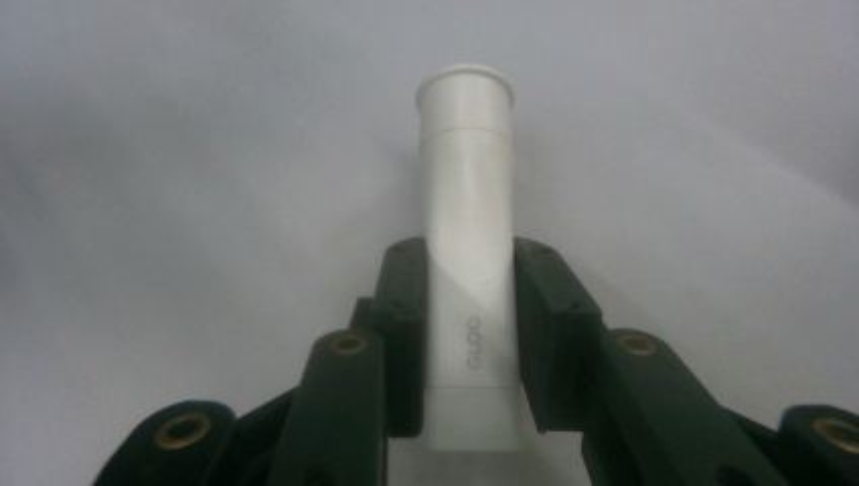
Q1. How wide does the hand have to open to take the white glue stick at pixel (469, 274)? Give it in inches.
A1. 0.6

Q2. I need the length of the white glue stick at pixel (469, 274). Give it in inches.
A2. 2.9

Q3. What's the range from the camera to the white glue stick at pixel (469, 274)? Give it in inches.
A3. 3.2

